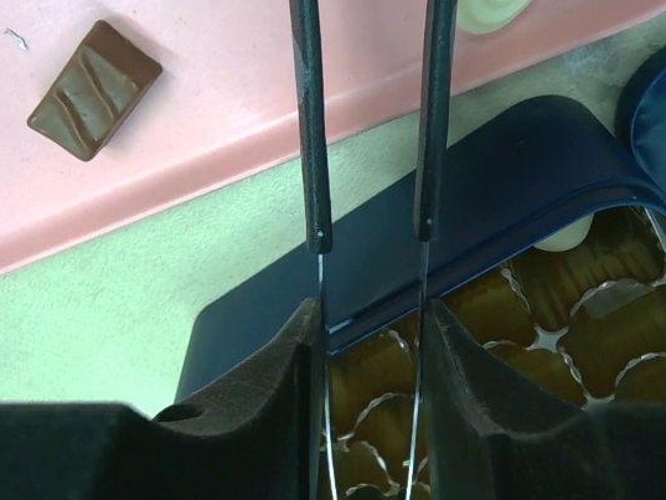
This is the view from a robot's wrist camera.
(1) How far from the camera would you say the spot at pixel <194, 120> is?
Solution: 174 millimeters or so.
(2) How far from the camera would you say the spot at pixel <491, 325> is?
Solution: 181 millimeters or so.
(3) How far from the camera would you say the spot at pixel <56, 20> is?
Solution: 155 millimeters or so.
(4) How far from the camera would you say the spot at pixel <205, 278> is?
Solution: 219 millimeters or so.
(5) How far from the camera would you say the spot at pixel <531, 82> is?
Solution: 169 millimeters or so.
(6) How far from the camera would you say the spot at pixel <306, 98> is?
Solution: 127 millimeters or so.
